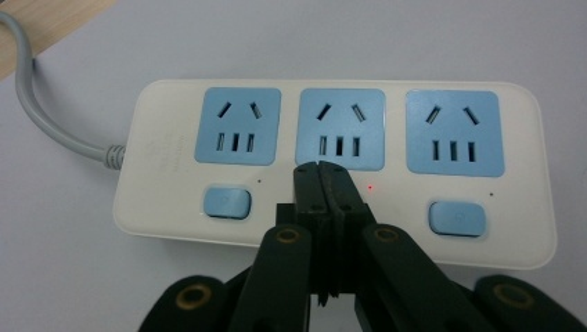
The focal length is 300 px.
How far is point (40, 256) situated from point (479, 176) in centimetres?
20.7

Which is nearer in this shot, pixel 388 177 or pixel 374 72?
pixel 388 177

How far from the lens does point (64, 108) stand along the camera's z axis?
0.177 m

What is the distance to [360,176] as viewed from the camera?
113 millimetres

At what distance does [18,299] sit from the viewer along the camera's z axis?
14.8cm

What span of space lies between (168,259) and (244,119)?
0.078 m

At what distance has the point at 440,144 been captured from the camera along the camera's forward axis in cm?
11.3

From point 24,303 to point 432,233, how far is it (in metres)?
0.192

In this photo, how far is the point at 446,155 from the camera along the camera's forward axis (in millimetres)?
112

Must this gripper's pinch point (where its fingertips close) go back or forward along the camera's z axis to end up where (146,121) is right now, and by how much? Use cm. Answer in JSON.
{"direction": "forward", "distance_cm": 1.9}

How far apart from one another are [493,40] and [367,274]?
15.4 centimetres

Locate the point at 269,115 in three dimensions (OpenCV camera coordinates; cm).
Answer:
(-1.0, -2.1, 12.5)

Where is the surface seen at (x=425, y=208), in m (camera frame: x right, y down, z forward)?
(0.047, 0.015, 0.108)

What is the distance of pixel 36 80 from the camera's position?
0.606 feet

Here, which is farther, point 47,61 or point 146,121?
point 47,61

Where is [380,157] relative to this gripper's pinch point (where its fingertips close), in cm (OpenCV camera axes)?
(2.3, -1.1, 0.1)

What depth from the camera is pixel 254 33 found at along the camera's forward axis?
17.5 cm

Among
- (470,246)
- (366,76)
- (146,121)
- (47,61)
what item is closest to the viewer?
(470,246)

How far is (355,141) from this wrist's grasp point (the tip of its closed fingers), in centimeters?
2.3

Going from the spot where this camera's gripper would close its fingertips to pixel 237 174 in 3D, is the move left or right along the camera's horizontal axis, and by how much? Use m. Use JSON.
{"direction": "left", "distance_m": 0.032}

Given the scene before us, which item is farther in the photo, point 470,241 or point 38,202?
point 38,202

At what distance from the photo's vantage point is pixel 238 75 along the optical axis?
168 mm

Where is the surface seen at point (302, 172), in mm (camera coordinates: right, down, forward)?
(3, 2, 95)

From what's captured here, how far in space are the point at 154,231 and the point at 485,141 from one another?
131 millimetres

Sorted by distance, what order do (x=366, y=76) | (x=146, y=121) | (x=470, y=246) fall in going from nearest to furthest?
(x=470, y=246) < (x=146, y=121) < (x=366, y=76)

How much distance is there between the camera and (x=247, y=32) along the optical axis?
6.92 inches

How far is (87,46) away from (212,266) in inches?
6.30
